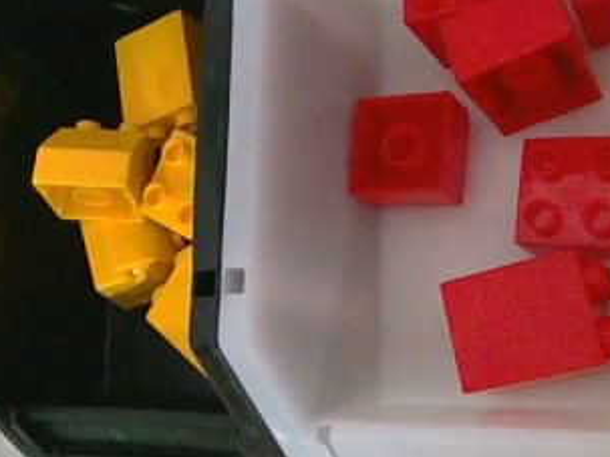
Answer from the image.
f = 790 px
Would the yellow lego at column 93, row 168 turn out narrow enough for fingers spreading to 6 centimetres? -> yes
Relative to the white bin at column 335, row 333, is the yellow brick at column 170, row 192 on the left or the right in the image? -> left
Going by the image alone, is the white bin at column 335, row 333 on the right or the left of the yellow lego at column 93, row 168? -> right
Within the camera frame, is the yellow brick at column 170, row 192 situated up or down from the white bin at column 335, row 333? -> up
